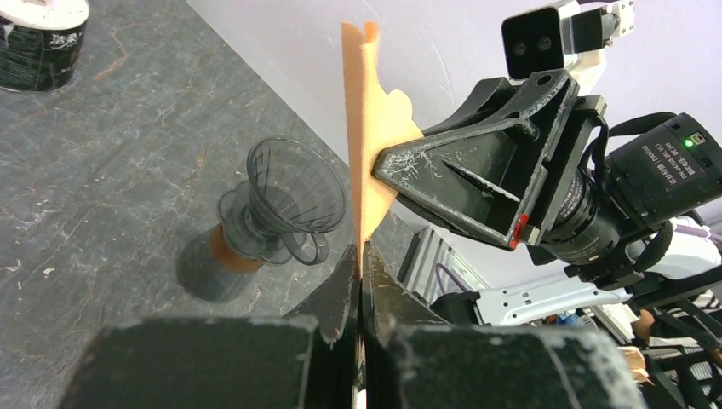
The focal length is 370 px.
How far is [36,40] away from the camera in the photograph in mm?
373

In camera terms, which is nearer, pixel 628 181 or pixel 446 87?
pixel 628 181

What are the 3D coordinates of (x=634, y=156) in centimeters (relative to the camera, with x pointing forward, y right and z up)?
(23.2, 17.0, 3.1)

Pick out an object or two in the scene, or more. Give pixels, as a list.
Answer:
- filter (368, 145)

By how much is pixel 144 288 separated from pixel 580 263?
0.424 meters

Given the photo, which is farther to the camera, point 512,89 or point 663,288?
point 663,288

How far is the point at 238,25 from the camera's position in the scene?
75.1 centimetres

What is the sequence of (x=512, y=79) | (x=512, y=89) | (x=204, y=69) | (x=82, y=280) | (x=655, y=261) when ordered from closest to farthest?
(x=512, y=89) < (x=512, y=79) < (x=655, y=261) < (x=82, y=280) < (x=204, y=69)

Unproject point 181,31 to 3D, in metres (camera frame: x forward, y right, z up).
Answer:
(0.653, -0.332, 0.312)

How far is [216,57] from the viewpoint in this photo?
26.66 inches

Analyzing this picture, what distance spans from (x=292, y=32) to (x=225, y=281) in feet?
1.683

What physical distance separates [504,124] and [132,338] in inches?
7.37

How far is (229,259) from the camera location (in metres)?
0.379

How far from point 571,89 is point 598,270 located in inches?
6.31

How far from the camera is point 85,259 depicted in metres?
0.374

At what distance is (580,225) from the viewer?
0.785 feet

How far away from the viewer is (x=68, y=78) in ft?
1.471

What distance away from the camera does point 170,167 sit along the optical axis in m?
0.494
